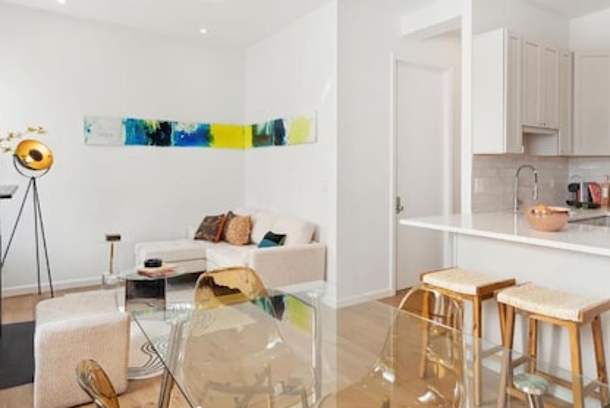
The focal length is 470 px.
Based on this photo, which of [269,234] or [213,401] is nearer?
[213,401]

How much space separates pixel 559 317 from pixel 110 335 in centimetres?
242

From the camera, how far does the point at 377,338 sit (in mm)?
2297

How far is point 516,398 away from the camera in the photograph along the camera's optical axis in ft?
5.05

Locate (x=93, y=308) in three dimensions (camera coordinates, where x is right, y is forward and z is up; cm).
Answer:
(-133, 326, -66)

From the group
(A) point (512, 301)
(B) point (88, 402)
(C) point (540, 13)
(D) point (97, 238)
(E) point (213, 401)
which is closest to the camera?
(E) point (213, 401)

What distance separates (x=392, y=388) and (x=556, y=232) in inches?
59.0

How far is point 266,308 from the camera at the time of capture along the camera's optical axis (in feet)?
8.60

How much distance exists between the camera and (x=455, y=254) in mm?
3179

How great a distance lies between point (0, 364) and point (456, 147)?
445 centimetres

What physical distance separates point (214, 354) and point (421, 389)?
0.85m

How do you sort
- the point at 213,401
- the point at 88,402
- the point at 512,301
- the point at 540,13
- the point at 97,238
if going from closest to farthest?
the point at 213,401, the point at 512,301, the point at 88,402, the point at 540,13, the point at 97,238

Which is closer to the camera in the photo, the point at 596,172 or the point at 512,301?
the point at 512,301

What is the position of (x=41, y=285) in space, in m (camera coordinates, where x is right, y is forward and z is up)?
(-2.71, 5.37, -0.83)

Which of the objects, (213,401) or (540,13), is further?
(540,13)

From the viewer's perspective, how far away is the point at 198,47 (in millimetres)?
6150

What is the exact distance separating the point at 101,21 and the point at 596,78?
5286mm

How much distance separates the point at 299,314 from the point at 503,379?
1.18 m

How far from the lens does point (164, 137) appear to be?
598 cm

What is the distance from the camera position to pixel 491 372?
1.74 m

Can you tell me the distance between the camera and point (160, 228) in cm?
602

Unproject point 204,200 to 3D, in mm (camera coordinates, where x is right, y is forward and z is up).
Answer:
(-1266, 6301, 64)

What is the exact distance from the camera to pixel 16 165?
16.7ft
